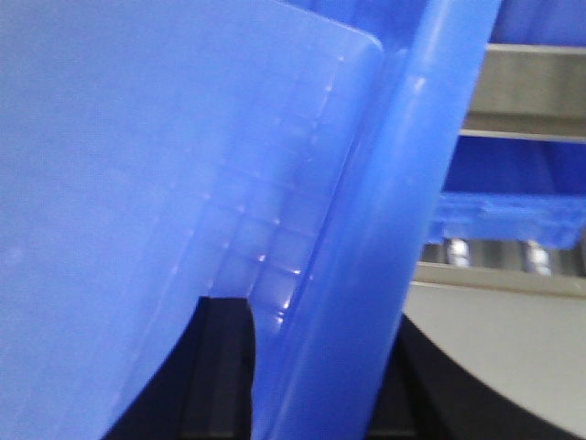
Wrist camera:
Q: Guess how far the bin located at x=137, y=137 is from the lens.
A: 0.265 m.
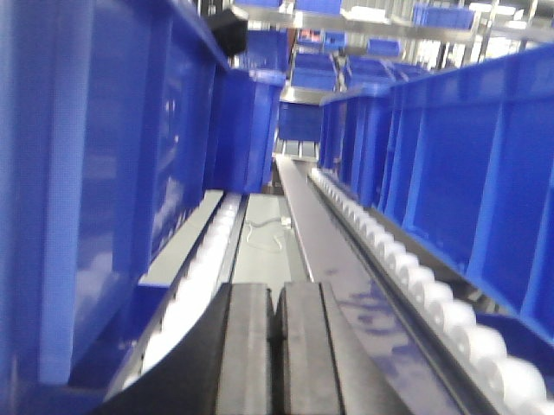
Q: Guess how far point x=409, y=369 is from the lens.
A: 0.241 m.
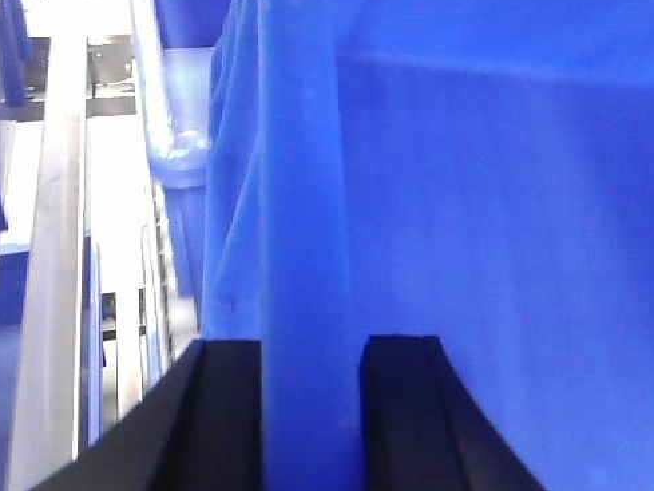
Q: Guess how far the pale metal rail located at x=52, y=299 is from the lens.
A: 0.463 m.
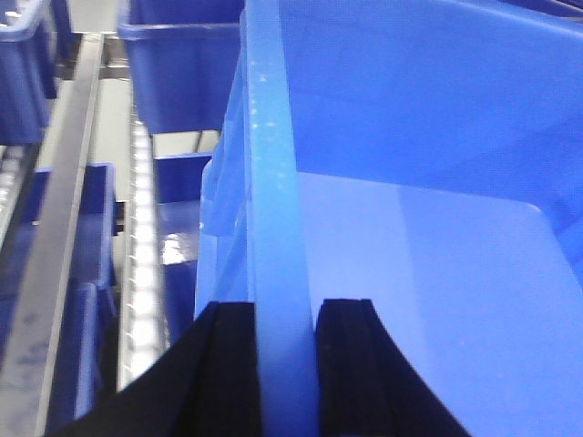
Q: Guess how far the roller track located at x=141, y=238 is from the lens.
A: 0.507 m.
